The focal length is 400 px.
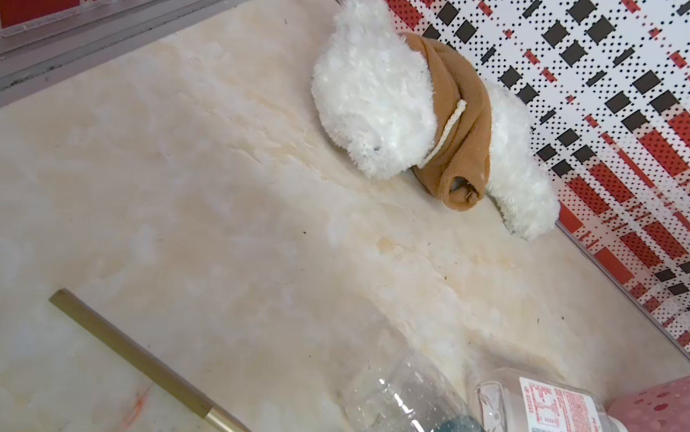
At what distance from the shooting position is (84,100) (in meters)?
0.278

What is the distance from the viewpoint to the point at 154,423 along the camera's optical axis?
0.211 meters

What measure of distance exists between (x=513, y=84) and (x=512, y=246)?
7.99 inches

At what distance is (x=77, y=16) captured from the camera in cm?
36.1

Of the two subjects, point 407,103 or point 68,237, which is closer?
point 68,237

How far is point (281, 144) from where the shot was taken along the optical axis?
34.7 cm

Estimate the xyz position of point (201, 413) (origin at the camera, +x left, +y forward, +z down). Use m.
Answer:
(0.079, 0.221, 0.103)

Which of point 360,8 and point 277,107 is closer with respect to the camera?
point 360,8

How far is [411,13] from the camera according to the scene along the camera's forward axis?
520 mm

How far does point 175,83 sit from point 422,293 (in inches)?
10.17

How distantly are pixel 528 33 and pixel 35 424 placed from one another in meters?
0.545

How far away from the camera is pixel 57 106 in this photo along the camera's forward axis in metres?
0.268

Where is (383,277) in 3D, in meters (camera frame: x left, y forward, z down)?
(-0.034, 0.335, 0.050)

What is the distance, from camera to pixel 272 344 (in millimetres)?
262

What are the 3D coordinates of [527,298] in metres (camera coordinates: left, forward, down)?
(-0.198, 0.421, 0.084)

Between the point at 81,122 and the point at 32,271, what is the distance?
9.8 centimetres

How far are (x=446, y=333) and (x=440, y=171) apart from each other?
0.446ft

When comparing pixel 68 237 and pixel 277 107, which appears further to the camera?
pixel 277 107

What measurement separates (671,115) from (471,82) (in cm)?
29.2

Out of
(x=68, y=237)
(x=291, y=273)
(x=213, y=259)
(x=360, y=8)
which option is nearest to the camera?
(x=68, y=237)

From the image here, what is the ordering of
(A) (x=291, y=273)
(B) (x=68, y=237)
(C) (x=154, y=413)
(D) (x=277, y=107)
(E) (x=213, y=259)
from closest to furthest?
(C) (x=154, y=413) → (B) (x=68, y=237) → (E) (x=213, y=259) → (A) (x=291, y=273) → (D) (x=277, y=107)

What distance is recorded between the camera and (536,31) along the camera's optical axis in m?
0.467

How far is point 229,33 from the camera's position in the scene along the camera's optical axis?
0.380 m
